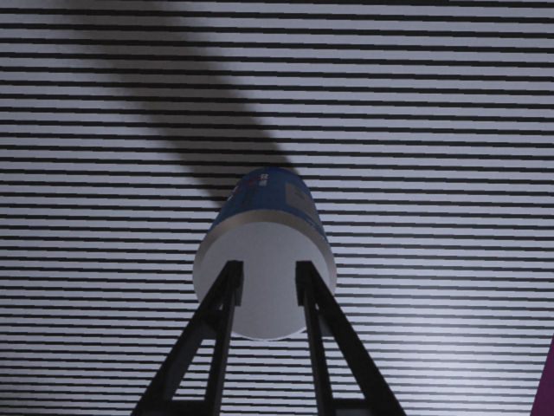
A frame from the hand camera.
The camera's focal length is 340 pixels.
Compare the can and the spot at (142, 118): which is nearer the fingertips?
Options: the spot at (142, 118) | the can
the can
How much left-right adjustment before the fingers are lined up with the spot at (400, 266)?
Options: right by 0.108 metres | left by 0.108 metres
right by 0.108 metres
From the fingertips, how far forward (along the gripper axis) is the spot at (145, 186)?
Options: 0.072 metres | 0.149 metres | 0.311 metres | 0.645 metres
0.149 metres
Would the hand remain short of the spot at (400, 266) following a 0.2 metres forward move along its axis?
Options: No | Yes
No
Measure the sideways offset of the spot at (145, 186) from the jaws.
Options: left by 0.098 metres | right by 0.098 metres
left by 0.098 metres
